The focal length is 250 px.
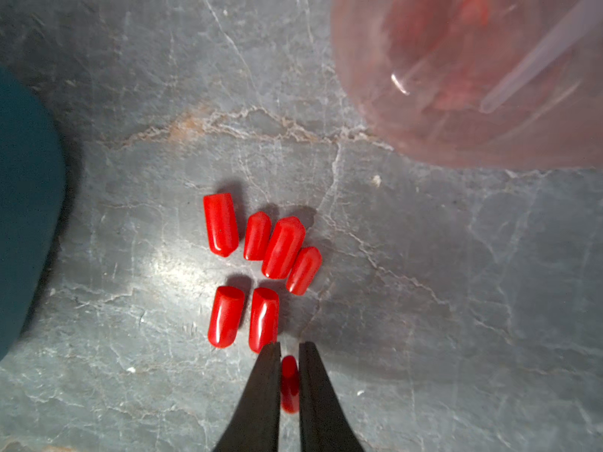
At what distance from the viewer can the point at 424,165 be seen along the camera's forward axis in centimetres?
9.4

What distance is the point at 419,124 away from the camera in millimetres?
91

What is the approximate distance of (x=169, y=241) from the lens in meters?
0.109

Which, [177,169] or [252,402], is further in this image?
[177,169]

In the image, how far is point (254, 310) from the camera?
0.334 ft

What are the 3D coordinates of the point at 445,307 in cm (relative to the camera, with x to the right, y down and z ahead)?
(5.6, 3.0, 10.3)

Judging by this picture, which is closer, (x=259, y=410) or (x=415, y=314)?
(x=259, y=410)

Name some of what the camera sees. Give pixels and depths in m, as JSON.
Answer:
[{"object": "pink spray bottle", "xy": [500, 78], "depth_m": 0.086}]

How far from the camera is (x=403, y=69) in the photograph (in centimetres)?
8.8

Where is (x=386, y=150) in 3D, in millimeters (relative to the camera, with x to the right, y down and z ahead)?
(31, -26, 95)

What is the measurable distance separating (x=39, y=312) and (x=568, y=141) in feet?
0.766

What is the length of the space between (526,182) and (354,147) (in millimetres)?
61

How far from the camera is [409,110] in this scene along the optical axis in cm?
9.0

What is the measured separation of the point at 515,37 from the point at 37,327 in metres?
0.232

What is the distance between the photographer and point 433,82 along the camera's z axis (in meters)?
0.088

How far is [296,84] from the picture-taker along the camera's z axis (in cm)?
9.3

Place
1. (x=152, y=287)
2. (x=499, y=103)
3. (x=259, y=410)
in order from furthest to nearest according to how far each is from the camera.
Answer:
1. (x=152, y=287)
2. (x=499, y=103)
3. (x=259, y=410)

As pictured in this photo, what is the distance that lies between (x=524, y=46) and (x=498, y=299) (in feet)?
0.268
